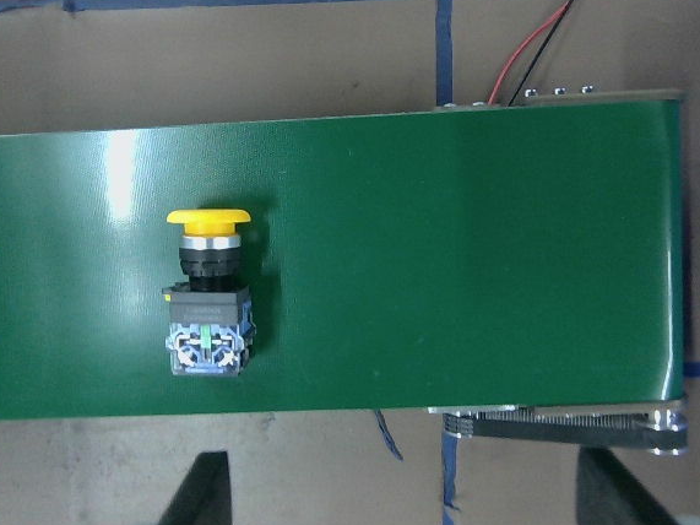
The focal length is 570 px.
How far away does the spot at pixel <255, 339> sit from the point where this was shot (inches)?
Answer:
11.8 inches or so.
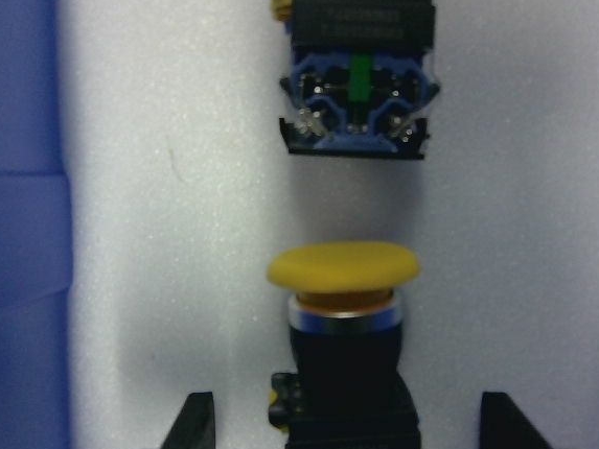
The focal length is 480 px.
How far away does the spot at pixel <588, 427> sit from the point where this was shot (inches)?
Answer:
5.8 inches or so.
